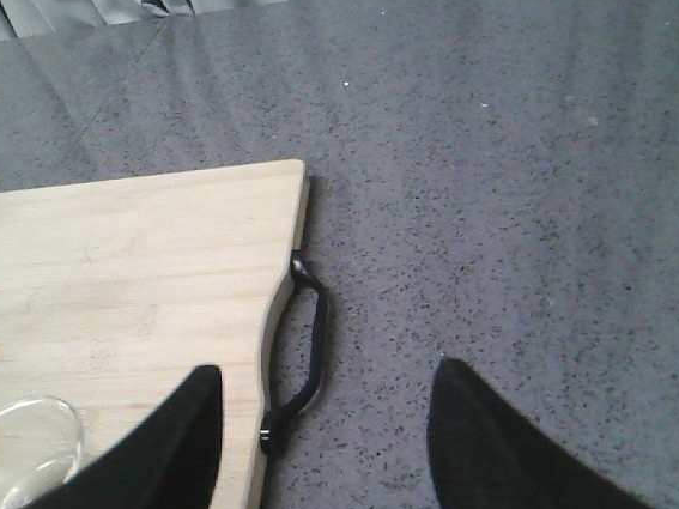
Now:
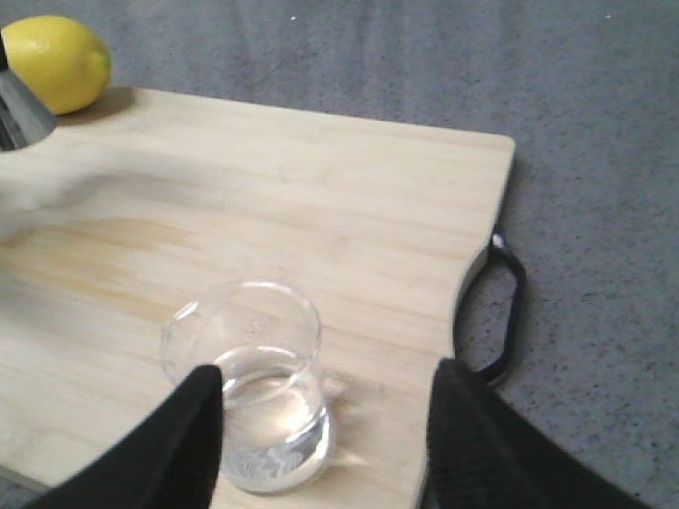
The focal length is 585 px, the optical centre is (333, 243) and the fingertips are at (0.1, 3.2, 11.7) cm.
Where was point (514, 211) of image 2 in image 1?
[316, 228]
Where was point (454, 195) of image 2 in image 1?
[253, 231]
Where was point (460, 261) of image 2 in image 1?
[264, 297]
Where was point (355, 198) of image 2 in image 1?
[160, 260]
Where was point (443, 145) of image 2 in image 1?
[240, 182]
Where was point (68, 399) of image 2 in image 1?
out of view
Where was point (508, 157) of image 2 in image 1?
[298, 179]
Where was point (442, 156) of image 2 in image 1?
[239, 194]
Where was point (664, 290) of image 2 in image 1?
[446, 268]
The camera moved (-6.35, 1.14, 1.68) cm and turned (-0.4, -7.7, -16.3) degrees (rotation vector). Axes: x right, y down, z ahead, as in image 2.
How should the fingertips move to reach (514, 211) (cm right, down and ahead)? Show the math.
In image 1: (316, 228)
Lens distortion: small
Corrected for the turn = (316, 228) rotated by (0.4, 7.7, 16.3) degrees = (399, 231)
Shift in x = 399 - 514 = -115 px
Pixels from centre = 399 - 333 = 66 px
Depth = (focal length × move right - pixels from centre × move ahead) / shift = (585 × (-6.35) - 66 × 1.68) / (-115) = (-3714.75 - 110.88) / (-115) = -3825.63 / (-115) = 33.3 cm
Right of the camera = (x - centre x) × depth / focal length = (514 - 333) × 33.3 / 585 = 10.3 cm
Down from the camera = (y - centre y) × depth / focal length = (211 - 243) × 33.3 / 585 = -1.8 cm
Offset = (right, down, depth) - fingertips = (10.3, -1.8, 33.3) - (0.1, 3.2, 11.7) = (10.2, -5.0, 21.6) cm
Between the fingers? no
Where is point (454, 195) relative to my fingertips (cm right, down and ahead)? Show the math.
In image 1: (253, 231)
Lens distortion: small
Corrected for the turn = (253, 231) rotated by (0.4, 7.7, 16.3) degrees = (338, 216)
Shift in x = 338 - 454 = -116 px
Pixels from centre = 338 - 333 = 5 px
Depth = (focal length × move right - pixels from centre × move ahead) / shift = (585 × (-6.35) - 5 × 1.68) / (-116) = (-3714.75 - 8.4) / (-116) = -3723.15 / (-116) = 32.1 cm
Right of the camera = (x - centre x) × depth / focal length = (454 - 333) × 32.1 / 585 = 6.6 cm
Down from the camera = (y - centre y) × depth / focal length = (195 - 243) × 32.1 / 585 = -2.6 cm
Offset = (right, down, depth) - fingertips = (6.6, -2.6, 32.1) - (0.1, 3.2, 11.7) = (6.5, -5.8, 20.4) cm
Between the fingers? no
